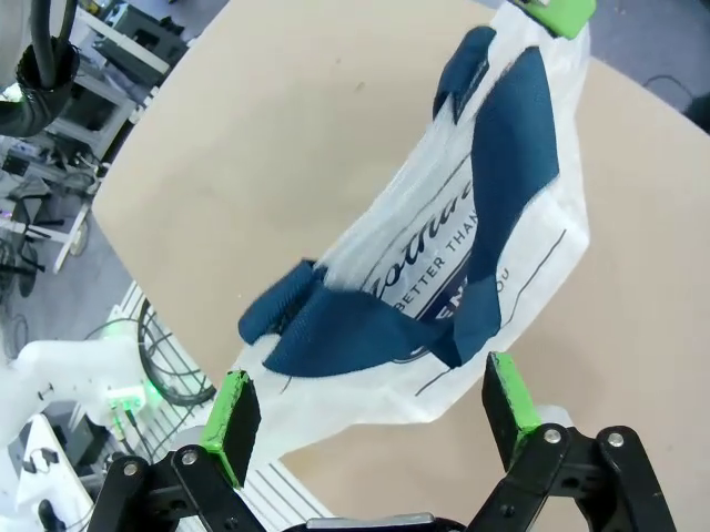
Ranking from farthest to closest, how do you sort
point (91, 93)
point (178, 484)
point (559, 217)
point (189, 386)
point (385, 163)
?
point (91, 93), point (189, 386), point (385, 163), point (559, 217), point (178, 484)

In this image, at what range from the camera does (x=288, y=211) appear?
47.3cm

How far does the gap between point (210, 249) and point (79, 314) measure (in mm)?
1728

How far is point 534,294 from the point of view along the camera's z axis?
0.316 meters

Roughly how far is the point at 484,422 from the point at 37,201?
105.93 inches

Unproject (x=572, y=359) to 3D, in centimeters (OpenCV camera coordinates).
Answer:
(21.0, 7.6, 33.4)

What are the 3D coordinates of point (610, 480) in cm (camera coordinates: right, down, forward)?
(6.2, 4.8, 7.3)

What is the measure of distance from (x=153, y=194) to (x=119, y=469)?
58.3 cm

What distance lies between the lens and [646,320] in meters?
0.305

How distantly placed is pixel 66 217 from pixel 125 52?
1.041m

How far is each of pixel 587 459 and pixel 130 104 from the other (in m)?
2.234

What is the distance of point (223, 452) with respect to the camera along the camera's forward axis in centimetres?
9.7

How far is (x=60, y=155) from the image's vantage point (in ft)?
5.603

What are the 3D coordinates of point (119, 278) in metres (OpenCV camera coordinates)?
(-1.021, 0.002, 1.611)

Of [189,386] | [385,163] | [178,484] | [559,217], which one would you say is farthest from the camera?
[189,386]

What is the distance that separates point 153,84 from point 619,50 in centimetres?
211.5

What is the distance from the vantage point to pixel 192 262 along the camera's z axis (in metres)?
0.519

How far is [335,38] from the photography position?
49.2 centimetres

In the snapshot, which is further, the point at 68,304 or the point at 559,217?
the point at 68,304

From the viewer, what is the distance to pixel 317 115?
47.8 cm

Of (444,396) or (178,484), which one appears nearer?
(178,484)

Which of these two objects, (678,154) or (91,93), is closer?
(678,154)

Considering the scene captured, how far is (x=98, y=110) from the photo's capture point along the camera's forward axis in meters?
1.668
